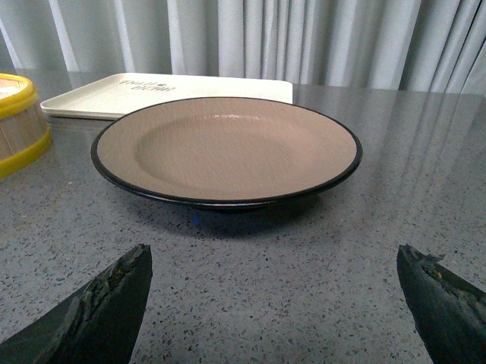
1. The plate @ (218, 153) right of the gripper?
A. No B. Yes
A
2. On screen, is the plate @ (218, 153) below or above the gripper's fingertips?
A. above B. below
A
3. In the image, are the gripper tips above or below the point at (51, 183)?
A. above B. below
B
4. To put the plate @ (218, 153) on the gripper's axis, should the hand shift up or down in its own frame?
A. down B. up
A
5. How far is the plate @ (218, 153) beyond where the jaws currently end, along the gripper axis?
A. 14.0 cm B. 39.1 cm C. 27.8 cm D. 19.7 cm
D
